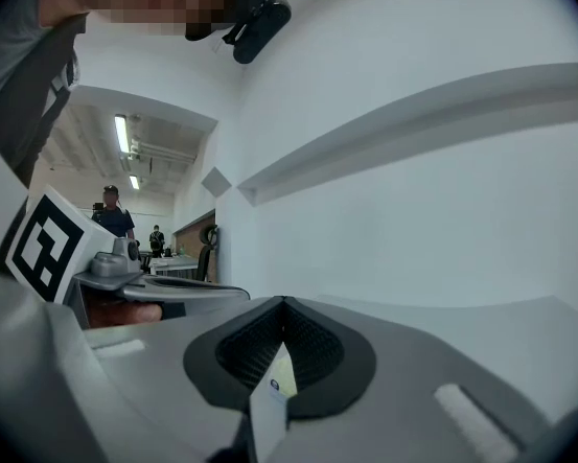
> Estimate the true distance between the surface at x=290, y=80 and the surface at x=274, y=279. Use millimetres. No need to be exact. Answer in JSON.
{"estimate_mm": 1448}
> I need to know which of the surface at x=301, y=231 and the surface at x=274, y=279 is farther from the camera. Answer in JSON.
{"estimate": "surface at x=274, y=279"}
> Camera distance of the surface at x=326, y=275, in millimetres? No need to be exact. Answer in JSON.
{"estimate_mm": 849}
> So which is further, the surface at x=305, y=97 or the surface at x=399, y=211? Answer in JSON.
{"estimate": "surface at x=305, y=97"}
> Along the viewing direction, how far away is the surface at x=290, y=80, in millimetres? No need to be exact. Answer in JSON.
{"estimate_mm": 822}
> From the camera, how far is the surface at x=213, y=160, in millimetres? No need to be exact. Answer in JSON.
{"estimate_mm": 1192}
